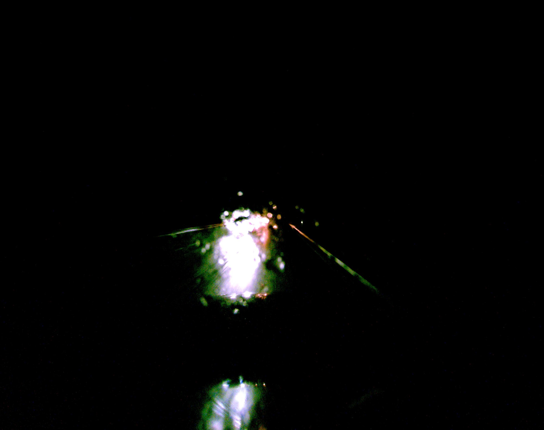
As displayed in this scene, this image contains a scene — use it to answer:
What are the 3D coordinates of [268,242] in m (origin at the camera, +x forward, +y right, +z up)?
(11.67, -0.44, -1.62)

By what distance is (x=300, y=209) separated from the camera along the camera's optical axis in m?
46.4

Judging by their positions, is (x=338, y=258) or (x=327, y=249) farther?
(x=327, y=249)

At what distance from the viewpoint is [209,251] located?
9.08 metres

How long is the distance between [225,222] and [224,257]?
17.0 m

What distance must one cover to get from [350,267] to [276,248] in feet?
15.0

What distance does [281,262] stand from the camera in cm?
674

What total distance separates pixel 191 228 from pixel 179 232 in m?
2.17

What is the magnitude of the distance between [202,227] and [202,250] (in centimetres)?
771

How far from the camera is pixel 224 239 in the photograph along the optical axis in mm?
13017

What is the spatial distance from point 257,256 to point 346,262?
319cm

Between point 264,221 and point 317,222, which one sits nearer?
point 317,222

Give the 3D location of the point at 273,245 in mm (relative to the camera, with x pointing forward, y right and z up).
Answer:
(10387, -127, -1591)

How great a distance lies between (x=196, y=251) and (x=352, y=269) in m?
6.75

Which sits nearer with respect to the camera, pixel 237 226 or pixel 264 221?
pixel 237 226

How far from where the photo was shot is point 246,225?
19220 millimetres

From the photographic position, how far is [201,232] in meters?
16.2

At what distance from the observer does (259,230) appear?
65.7 ft

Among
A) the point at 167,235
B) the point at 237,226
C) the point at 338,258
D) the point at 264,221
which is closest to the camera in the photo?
the point at 338,258

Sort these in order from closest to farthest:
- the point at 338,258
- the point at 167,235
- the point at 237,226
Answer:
the point at 338,258 → the point at 167,235 → the point at 237,226

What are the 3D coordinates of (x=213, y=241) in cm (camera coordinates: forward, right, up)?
(1206, -368, -163)

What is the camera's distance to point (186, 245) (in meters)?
10.9

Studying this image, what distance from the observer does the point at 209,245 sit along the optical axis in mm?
10823
